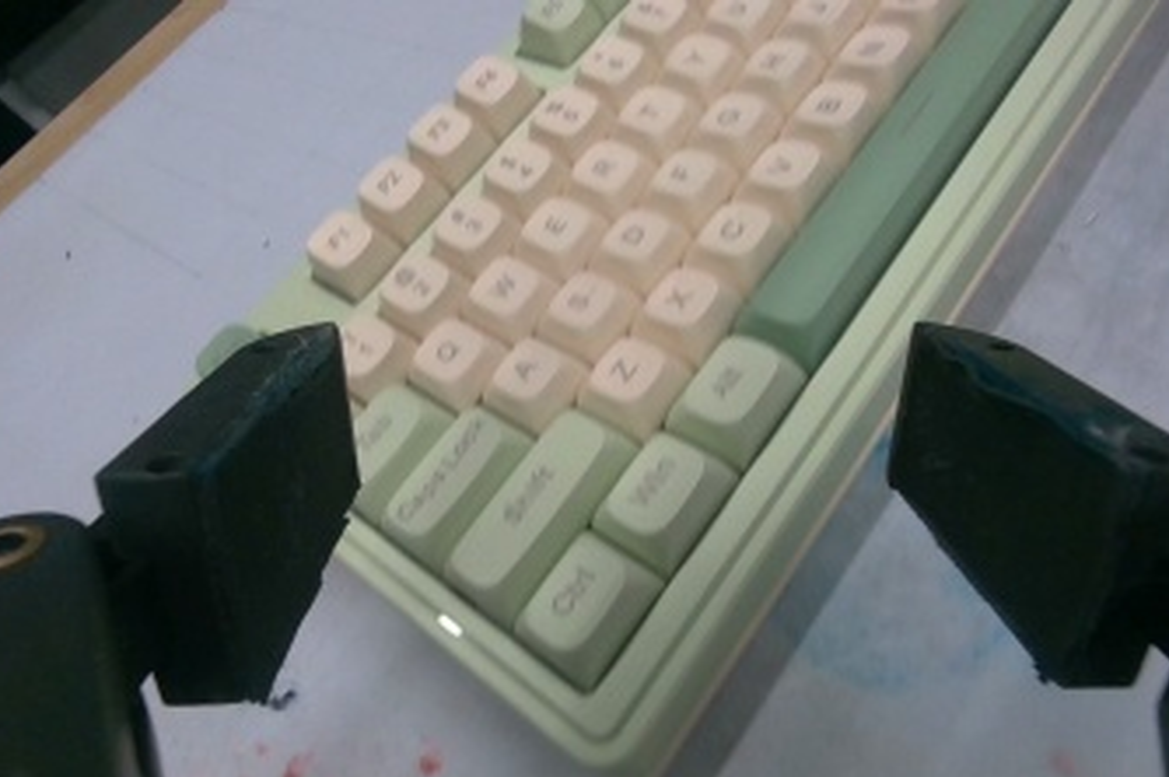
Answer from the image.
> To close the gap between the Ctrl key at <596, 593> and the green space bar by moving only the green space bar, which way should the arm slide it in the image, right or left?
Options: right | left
left
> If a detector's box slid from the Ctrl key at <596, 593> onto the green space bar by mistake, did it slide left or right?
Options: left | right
right
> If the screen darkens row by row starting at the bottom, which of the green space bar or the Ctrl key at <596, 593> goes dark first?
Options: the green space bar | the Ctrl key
the Ctrl key
